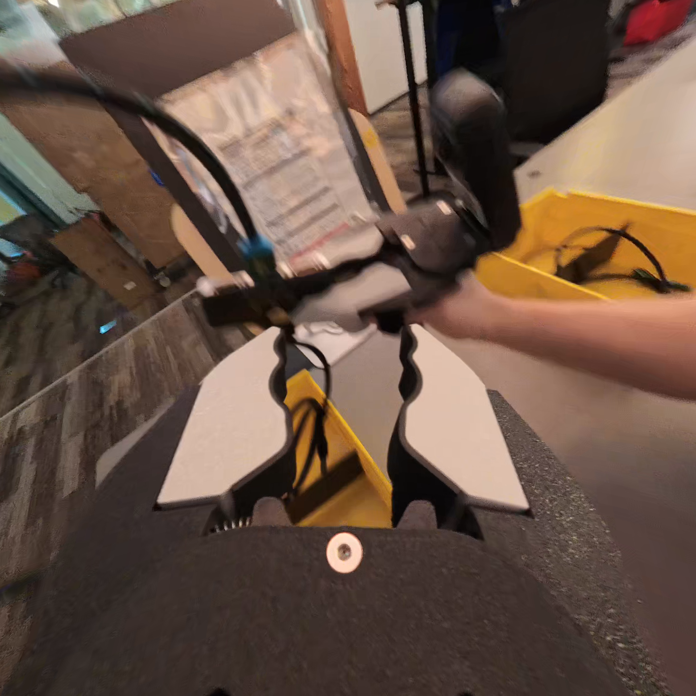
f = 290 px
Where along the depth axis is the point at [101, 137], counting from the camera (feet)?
Close to 7.0 ft.

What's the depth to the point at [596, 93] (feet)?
I'd estimate 3.9 ft.

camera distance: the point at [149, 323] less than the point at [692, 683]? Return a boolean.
False

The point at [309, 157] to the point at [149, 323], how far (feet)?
They're about 8.8 ft apart.

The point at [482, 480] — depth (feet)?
It's about 0.2 ft away.

